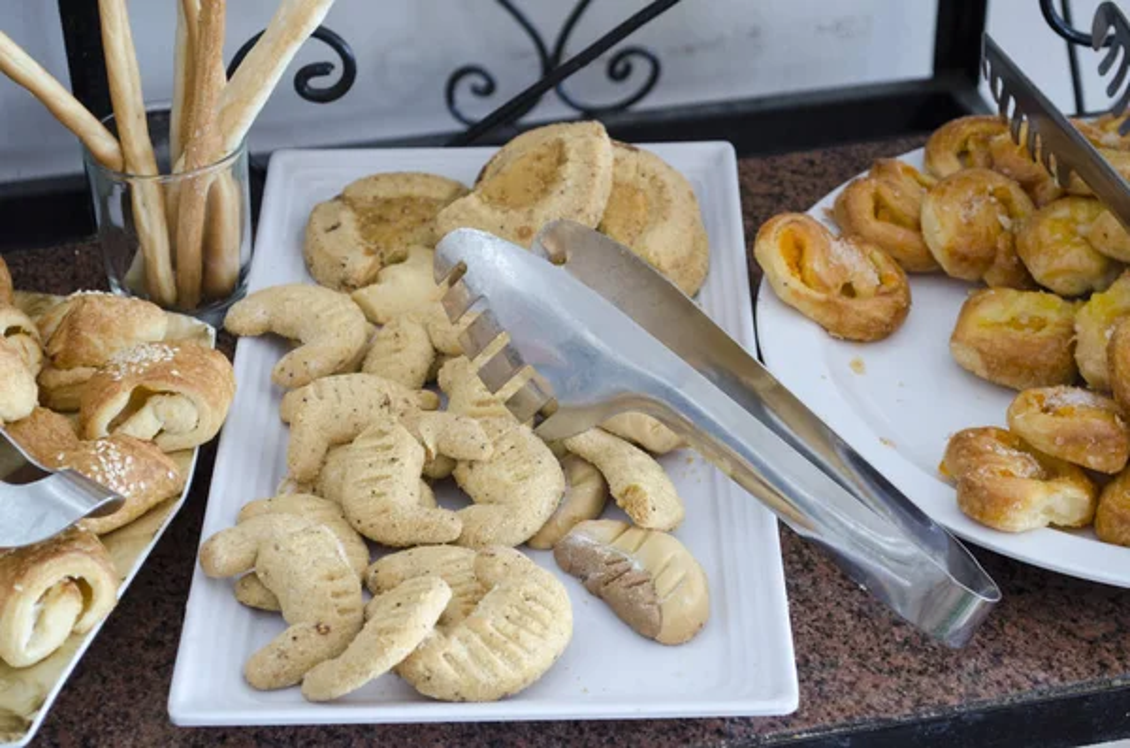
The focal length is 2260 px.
Q: I'm wondering whether the small white plate at (599, 641) is less wide than 500 mm.
A: yes
Q: How long is the metal tongs at (701, 396) in reality (millimeters)? Leave out the unit.
A: 245
Q: What's the end-to-end length of the sweet bun at (833, 277) (millimeters)? Leave out the unit.
A: 73
Q: Give me the range from the camera to the small white plate at (599, 641). (Unit: millimeters) Leave out the unit.
A: 845
